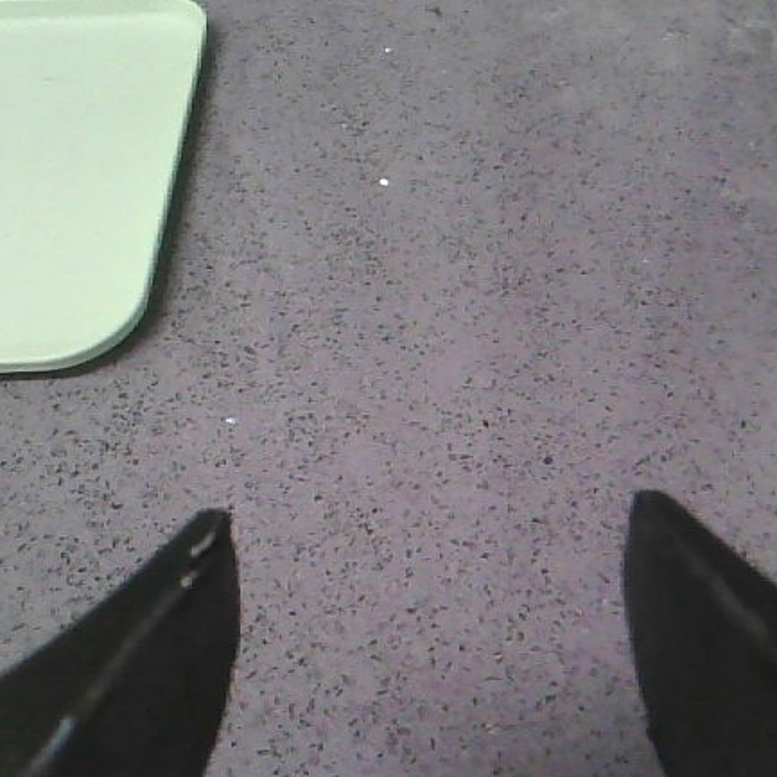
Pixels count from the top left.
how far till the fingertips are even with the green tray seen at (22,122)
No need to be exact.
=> Around 35 centimetres to go.
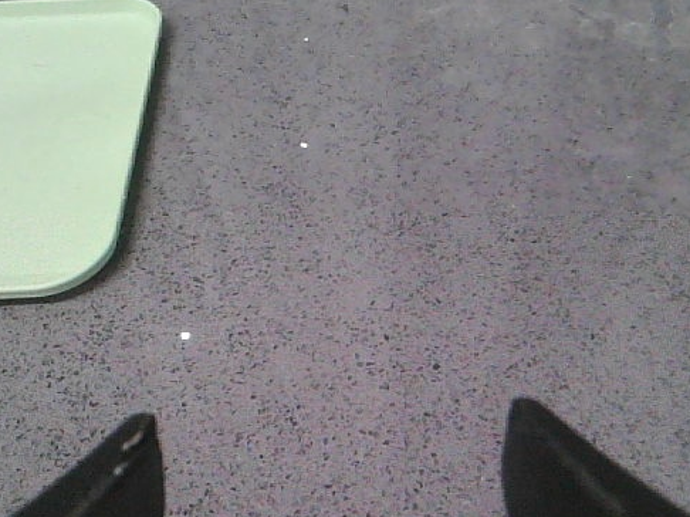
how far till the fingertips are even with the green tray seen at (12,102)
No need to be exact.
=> Around 35 centimetres to go.
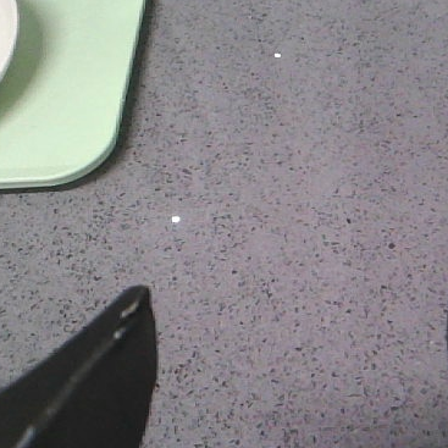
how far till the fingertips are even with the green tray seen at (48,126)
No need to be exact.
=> Around 26 centimetres to go.
